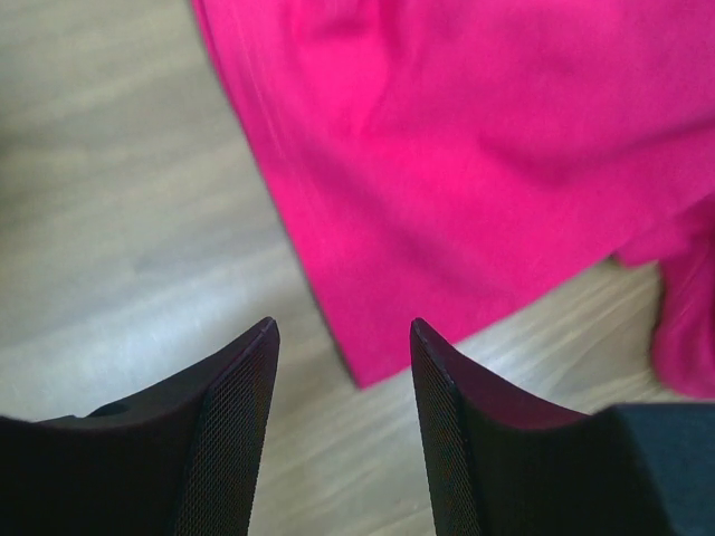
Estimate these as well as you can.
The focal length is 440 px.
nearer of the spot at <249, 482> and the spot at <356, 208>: spot at <249, 482>
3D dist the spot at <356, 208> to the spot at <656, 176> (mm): 154
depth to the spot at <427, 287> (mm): 213
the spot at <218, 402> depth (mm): 86
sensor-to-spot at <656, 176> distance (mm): 221
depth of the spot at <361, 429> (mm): 210
